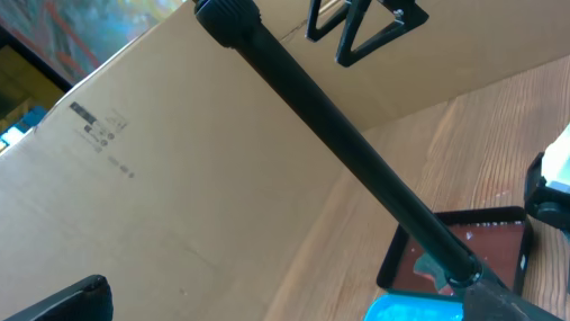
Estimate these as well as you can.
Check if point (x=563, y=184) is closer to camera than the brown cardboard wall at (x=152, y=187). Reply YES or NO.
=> YES.
